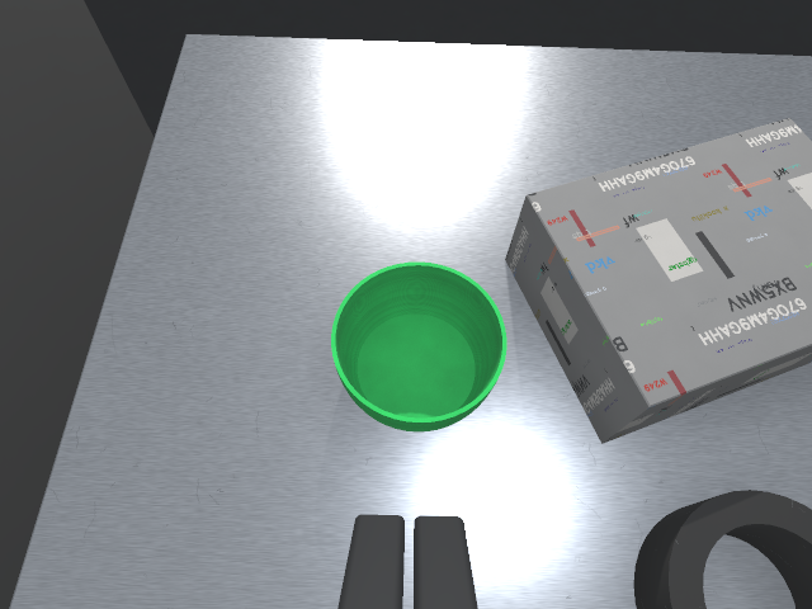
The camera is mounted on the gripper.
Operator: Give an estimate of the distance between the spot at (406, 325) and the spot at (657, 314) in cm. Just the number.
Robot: 17
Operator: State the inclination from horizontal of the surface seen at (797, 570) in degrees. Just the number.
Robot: 90
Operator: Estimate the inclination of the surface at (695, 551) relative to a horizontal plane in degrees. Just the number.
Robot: 0
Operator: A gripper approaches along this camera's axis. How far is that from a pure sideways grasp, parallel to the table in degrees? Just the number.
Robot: 62
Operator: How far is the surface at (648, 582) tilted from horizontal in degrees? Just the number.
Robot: 90
